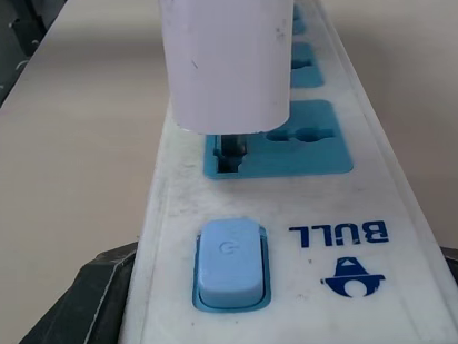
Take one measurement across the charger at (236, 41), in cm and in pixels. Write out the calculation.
Actual span ≈ 2.1 cm
Edges: (162, 41), (291, 41)
Span in pixels = 291 - 162 = 129 px
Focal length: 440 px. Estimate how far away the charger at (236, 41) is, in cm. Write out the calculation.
Depth = focal length × actual span / span in pixels = 440 × 2.1 / 129 = 7.2 cm
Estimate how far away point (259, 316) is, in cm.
6.7
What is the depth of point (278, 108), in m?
0.083
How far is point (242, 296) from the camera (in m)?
0.067
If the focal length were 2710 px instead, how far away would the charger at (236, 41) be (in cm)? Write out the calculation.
Depth = focal length × actual span / span in pixels = 2710 × 2.1 / 129 = 44.1 cm
